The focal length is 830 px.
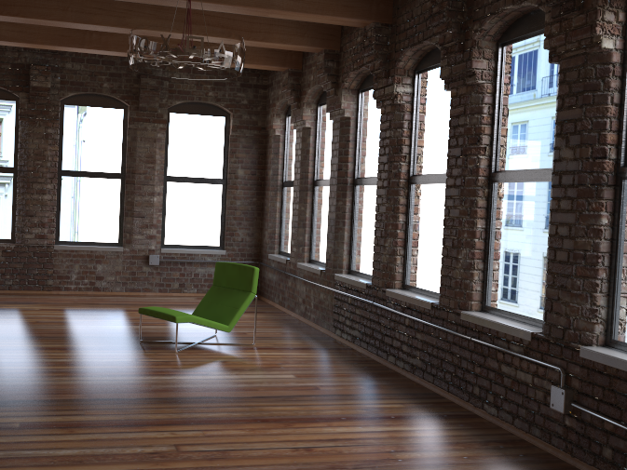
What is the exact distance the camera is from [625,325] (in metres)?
4.70

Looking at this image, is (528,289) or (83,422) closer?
(83,422)

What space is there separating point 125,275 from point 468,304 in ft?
22.1

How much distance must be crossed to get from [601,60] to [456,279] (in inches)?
82.7

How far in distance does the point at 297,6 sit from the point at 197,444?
4165mm

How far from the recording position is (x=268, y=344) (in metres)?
8.28

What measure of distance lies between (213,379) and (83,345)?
1.78 meters

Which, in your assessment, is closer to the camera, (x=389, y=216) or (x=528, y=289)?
(x=528, y=289)

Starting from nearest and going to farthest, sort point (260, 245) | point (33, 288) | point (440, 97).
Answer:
point (440, 97)
point (33, 288)
point (260, 245)

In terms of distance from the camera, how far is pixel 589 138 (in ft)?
15.9

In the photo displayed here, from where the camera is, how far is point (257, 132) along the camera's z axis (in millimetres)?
12230

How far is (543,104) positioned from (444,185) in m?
1.46

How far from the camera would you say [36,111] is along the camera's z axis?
11.2 meters

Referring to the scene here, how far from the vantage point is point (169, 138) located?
12.0 m

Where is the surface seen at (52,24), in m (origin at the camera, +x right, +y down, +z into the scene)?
(-2.64, -2.13, 8.30)

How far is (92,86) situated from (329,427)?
7669mm

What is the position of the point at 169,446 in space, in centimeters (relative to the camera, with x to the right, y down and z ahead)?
(-83, 122, 473)

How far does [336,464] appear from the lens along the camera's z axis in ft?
15.0

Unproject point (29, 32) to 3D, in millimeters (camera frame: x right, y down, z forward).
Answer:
(-3272, -2339, 9419)

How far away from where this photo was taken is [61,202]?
1159 centimetres

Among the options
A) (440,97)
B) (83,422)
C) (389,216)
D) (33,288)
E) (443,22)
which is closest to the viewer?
(83,422)

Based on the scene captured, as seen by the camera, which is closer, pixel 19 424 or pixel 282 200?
pixel 19 424

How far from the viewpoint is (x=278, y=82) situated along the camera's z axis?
37.9ft
